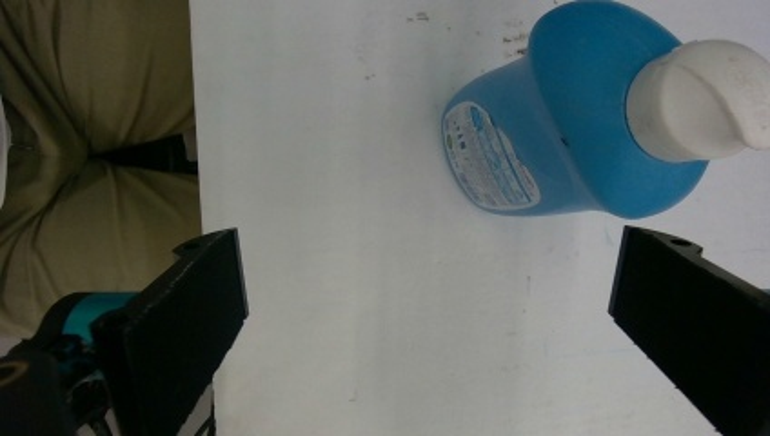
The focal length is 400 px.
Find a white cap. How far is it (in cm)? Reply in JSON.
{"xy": [698, 93], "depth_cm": 10.6}
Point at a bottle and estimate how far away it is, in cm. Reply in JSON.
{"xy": [589, 129], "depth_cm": 13.3}
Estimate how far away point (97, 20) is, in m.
0.374
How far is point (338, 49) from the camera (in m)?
0.281
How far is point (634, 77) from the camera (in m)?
0.125
